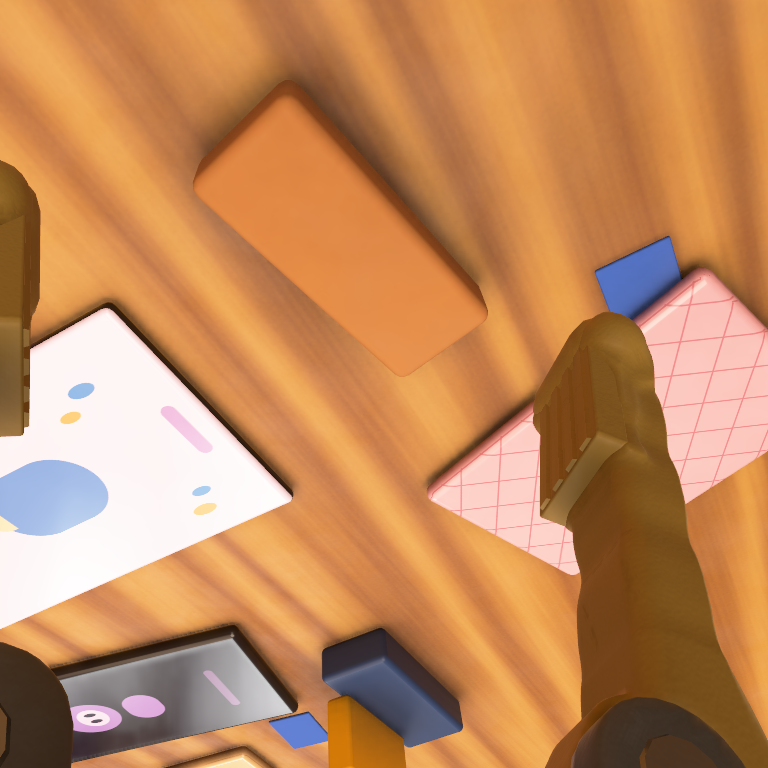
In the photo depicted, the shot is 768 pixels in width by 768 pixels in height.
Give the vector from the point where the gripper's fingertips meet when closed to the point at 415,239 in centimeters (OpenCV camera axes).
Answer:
(2.4, -3.9, 12.2)

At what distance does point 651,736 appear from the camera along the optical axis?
68mm

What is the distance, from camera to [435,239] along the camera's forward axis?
0.907 ft

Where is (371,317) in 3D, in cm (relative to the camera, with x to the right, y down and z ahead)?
(-0.5, -2.7, 27.5)

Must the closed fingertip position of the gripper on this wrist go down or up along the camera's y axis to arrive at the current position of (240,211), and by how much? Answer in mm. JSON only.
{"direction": "up", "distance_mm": 46}

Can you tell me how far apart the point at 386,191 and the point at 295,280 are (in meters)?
0.048

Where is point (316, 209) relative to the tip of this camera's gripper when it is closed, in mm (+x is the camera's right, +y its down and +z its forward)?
(-12, -47, 110)

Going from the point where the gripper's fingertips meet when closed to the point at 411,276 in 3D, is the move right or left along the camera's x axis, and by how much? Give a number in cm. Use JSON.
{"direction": "right", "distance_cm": 2.3}

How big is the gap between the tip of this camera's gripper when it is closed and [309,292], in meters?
0.134

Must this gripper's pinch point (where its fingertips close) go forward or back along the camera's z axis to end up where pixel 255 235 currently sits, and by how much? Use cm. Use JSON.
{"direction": "forward", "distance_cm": 11.4}

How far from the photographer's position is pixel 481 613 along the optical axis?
463 mm

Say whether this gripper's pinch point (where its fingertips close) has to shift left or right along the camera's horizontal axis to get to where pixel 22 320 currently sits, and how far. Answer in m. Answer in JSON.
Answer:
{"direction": "left", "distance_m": 0.035}

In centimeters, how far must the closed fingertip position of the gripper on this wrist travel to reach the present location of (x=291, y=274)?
13.1

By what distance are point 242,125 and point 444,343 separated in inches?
4.55

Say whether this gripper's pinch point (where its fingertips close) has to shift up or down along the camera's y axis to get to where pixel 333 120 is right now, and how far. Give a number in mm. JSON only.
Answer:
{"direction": "up", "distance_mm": 81}

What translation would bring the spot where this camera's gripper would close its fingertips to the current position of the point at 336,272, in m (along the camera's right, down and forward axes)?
(-0.006, -0.027, 0.127)

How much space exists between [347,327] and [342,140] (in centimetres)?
7.3

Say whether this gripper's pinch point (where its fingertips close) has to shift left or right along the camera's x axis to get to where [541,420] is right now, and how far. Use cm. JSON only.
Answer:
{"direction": "right", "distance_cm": 4.5}

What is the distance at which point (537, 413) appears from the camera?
0.480 feet

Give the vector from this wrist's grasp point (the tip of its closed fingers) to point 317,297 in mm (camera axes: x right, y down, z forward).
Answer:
(-14, -18, 133)
